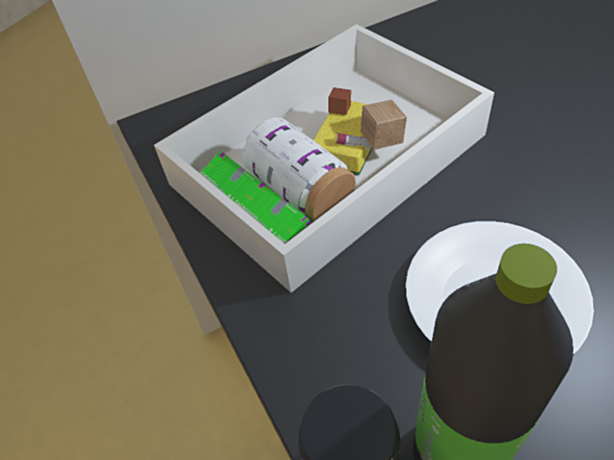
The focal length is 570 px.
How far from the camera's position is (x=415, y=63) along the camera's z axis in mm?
835

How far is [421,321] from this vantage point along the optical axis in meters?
0.616

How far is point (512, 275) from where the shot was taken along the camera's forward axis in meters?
0.305

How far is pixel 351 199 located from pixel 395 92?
308 millimetres

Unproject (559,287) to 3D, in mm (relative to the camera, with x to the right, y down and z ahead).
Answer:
(287, 65, 641)

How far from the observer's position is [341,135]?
766mm

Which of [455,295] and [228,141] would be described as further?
[228,141]

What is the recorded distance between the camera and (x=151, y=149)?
2.832 ft

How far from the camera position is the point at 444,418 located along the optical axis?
0.408 m

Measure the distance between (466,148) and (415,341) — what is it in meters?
0.318

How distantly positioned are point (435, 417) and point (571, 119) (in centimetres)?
58.7

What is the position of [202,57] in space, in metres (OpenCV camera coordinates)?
(-0.190, -0.314, 1.046)

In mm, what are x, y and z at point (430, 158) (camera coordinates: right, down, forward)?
(161, -94, 743)

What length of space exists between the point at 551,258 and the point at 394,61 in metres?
0.620

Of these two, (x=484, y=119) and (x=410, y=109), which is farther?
(x=410, y=109)

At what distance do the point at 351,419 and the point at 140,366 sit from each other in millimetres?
1270

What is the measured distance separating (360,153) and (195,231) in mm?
242

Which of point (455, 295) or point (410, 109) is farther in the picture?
point (410, 109)

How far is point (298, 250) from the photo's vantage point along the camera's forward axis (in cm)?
64.0

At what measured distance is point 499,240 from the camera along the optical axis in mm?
686

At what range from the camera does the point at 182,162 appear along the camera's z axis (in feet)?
2.394

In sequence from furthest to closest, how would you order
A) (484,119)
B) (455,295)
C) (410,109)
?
(410,109)
(484,119)
(455,295)

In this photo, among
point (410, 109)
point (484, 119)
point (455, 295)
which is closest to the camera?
point (455, 295)
